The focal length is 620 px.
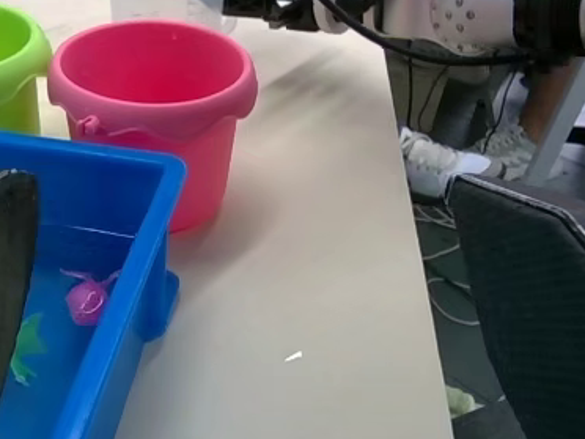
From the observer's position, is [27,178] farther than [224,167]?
No

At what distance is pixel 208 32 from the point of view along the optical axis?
348 mm

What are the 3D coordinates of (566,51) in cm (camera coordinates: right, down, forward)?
(15.3, -9.5, 37.1)

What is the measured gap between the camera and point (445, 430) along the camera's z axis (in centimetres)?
27.1

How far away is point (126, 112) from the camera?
0.928 feet

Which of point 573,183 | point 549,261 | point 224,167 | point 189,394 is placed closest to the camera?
point 549,261

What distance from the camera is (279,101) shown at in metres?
0.461

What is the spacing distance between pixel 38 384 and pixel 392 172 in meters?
0.254

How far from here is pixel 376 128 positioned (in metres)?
0.446

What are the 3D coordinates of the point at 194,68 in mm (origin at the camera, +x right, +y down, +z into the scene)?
(-57, -88, 357)

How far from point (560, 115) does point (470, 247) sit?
1.327m

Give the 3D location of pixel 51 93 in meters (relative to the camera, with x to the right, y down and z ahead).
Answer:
(-0.123, -0.064, 0.305)

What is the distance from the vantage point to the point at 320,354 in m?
0.296

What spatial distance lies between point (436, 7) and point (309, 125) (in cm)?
11.0

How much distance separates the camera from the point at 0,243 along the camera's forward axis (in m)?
0.073

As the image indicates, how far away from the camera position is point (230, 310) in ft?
1.013

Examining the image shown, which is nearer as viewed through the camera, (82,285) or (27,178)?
(27,178)

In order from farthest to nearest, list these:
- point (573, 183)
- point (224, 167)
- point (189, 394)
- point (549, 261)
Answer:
point (573, 183) > point (224, 167) > point (189, 394) > point (549, 261)

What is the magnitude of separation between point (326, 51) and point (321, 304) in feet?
0.938

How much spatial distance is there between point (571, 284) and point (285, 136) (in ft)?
1.196

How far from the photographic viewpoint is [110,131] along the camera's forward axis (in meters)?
0.285

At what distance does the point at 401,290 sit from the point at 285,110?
6.80 inches

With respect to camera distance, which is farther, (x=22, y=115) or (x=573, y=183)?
(x=573, y=183)
